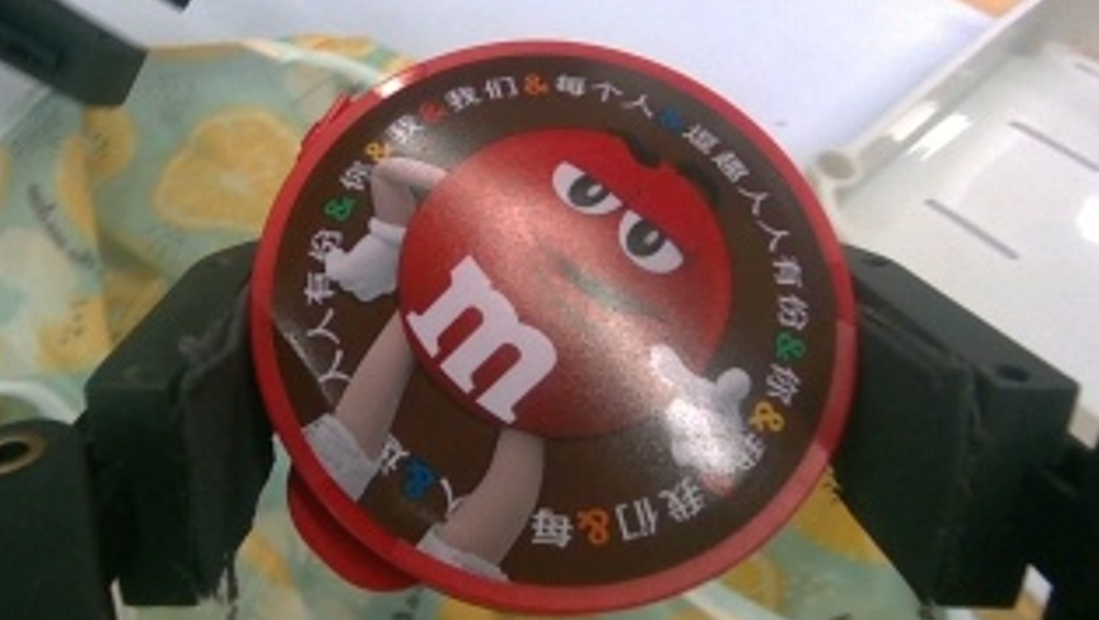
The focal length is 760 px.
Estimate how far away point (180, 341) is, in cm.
7.2
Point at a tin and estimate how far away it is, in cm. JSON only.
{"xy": [547, 327], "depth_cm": 7.8}
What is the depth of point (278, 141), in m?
0.242
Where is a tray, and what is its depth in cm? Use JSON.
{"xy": [1062, 176], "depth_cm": 28.9}
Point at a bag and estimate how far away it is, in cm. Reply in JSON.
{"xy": [61, 229], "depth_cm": 21.5}
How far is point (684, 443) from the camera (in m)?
0.075
